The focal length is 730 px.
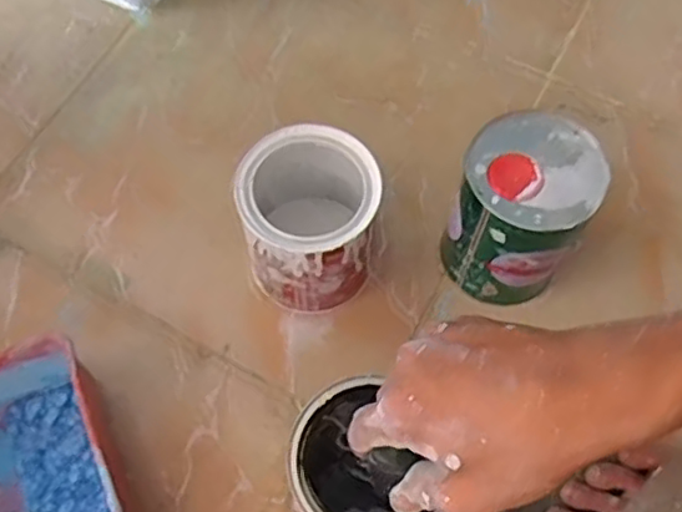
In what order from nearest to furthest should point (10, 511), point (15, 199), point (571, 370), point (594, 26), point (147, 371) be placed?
point (571, 370) < point (10, 511) < point (147, 371) < point (15, 199) < point (594, 26)

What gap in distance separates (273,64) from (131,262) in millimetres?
253

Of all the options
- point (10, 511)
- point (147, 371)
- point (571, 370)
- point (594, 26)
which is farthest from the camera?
point (594, 26)

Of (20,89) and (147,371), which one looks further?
(20,89)

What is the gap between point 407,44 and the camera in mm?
746

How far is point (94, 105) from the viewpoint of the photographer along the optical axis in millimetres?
709

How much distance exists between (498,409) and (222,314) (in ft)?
1.10

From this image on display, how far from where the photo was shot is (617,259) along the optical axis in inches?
25.02

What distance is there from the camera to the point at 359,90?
70.8 centimetres

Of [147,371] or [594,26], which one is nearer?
[147,371]

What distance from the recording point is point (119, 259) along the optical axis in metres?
0.63

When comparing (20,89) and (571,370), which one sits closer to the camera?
(571,370)

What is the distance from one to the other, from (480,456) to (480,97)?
1.500 ft

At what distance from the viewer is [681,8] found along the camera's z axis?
74.7cm

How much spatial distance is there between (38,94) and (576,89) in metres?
0.53

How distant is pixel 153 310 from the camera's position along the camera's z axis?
2.014 feet

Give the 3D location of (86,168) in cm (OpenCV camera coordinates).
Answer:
(-23.7, -8.1, 67.4)

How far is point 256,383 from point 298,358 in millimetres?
40

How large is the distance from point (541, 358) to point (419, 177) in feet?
1.12

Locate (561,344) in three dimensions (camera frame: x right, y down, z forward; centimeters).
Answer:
(10.3, 4.1, 34.0)

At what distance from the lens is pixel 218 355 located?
59.8cm

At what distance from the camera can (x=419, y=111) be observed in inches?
27.36

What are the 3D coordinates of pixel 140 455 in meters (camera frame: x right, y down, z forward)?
(-0.156, 0.155, 0.562)
